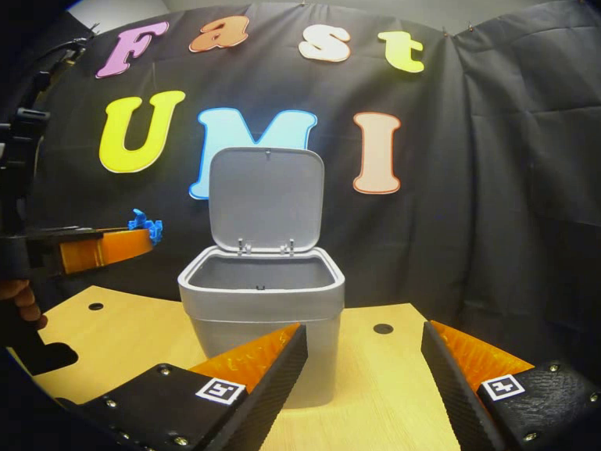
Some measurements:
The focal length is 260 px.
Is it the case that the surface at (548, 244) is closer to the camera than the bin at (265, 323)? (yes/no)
no
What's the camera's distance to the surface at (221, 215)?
Depth: 42.8cm.
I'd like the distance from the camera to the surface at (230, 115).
About 65.5cm from the camera.
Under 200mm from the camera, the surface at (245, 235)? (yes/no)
no
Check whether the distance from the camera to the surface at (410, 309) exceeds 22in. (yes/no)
yes
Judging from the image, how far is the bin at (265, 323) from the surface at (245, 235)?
Somewhere around 21.5cm.
